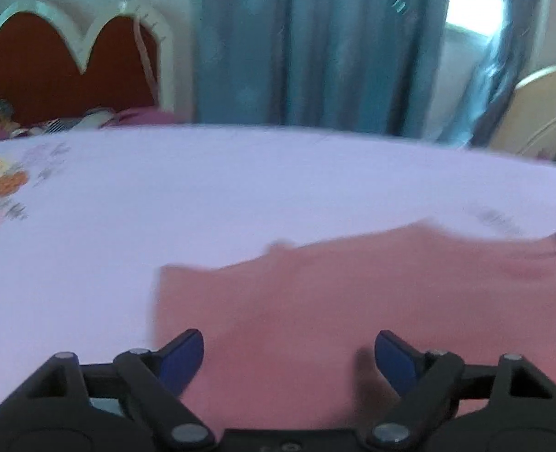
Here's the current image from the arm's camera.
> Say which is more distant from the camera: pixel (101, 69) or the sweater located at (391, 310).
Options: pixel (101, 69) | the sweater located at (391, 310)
pixel (101, 69)
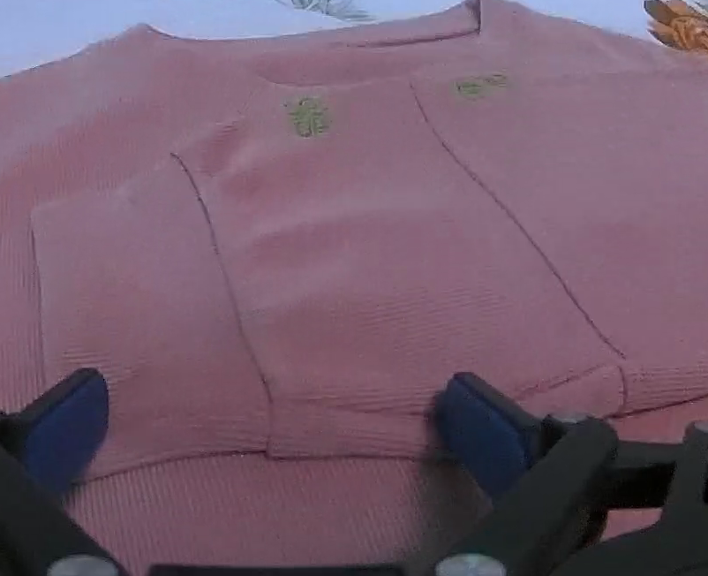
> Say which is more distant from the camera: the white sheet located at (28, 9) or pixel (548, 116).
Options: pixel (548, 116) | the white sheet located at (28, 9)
the white sheet located at (28, 9)
